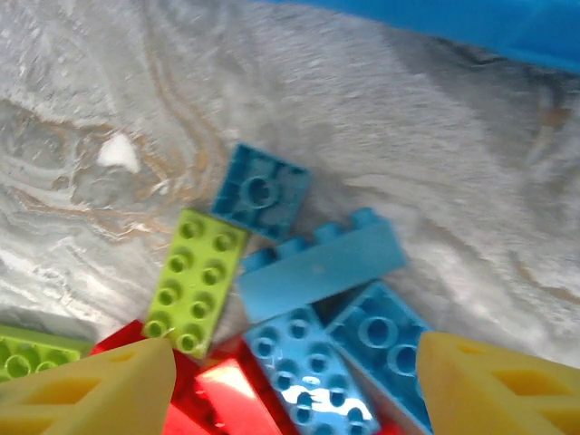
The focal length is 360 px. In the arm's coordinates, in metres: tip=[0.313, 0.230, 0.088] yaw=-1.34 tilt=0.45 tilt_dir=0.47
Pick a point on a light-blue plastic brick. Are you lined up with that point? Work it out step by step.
Light-blue plastic brick: at (377, 331)
Spot straight below the gripper: (306, 310)
Error right in the picture ≈ 0.028 m
Error up in the picture ≈ -0.012 m
Picture right, in the arm's axes = (cos(yaw), sin(yaw)) = (cos(-1.34), sin(-1.34)) = (0.229, -0.973)
Picture up, in the arm's axes = (-sin(yaw), cos(yaw)) = (0.973, 0.229)
Move = error right · picture right + error up · picture up = 0.028 · (0.229, -0.973) + (-0.012) · (0.973, 0.229) = (-0.005, -0.030) m
New position = tip + move = (0.313, 0.230) + (-0.005, -0.030) = (0.308, 0.200) m
Length of the move = √((-0.005)² + (-0.030)²) = 0.030 m
Lined up (within 0.02 m)? 0.030 ≥ 0.02, so no
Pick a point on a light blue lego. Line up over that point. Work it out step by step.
Light blue lego: at (319, 393)
Spot straight below the gripper: (306, 310)
Error right in the picture ≈ 0.003 m
Error up in the picture ≈ -0.039 m
Picture right, in the arm's axes = (cos(yaw), sin(yaw)) = (cos(-1.34), sin(-1.34)) = (0.229, -0.973)
Picture up, in the arm's axes = (-sin(yaw), cos(yaw)) = (0.973, 0.229)
Move = error right · picture right + error up · picture up = 0.003 · (0.229, -0.973) + (-0.039) · (0.973, 0.229) = (-0.037, -0.012) m
New position = tip + move = (0.313, 0.230) + (-0.037, -0.012) = (0.276, 0.218) m
Length of the move = √((-0.037)² + (-0.012)²) = 0.039 m
Lined up to begin with (within 0.02 m)? 0.039 ≥ 0.02, so no
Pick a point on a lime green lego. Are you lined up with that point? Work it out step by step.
Lime green lego: at (206, 248)
Spot straight below the gripper: (306, 310)
Error right in the picture ≈ -0.046 m
Error up in the picture ≈ 0.022 m
Picture right, in the arm's axes = (cos(yaw), sin(yaw)) = (cos(-1.34), sin(-1.34)) = (0.229, -0.973)
Picture up, in the arm's axes = (-sin(yaw), cos(yaw)) = (0.973, 0.229)
Move = error right · picture right + error up · picture up = -0.046 · (0.229, -0.973) + 0.022 · (0.973, 0.229) = (0.011, 0.050) m
New position = tip + move = (0.313, 0.230) + (0.011, 0.050) = (0.324, 0.280) m
Length of the move = √(0.011² + 0.050²) = 0.051 m
Lined up (within 0.02 m)? 0.051 ≥ 0.02, so no
